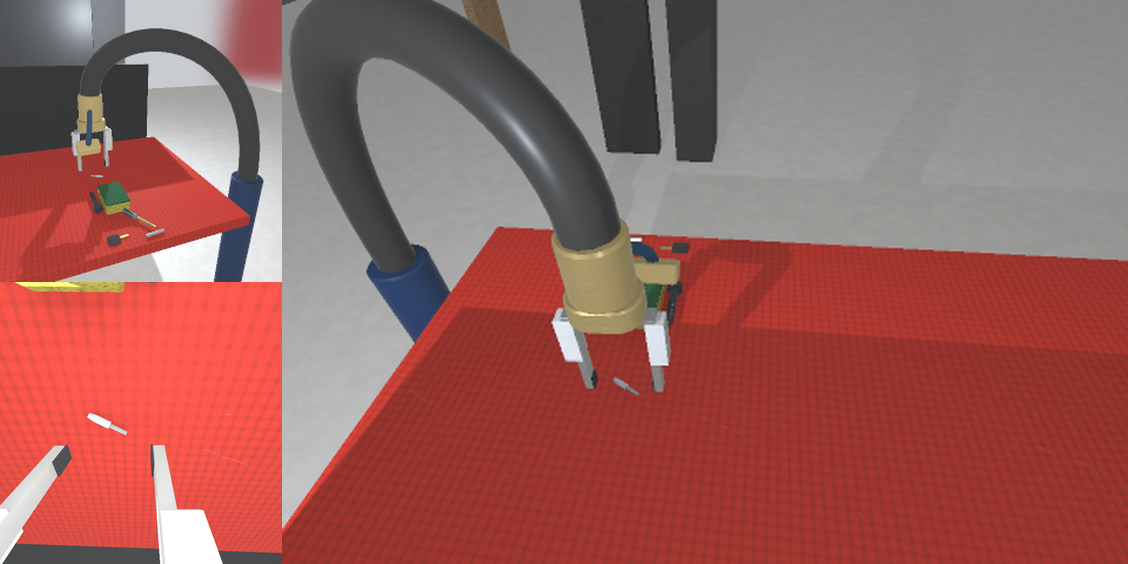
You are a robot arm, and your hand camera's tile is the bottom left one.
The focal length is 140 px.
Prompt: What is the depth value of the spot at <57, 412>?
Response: approx. 5.3 inches

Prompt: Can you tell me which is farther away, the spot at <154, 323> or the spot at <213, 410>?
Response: the spot at <213, 410>

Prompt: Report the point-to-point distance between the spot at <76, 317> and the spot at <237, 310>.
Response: approx. 4.3 inches

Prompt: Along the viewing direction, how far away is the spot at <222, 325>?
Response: approx. 3.9 inches

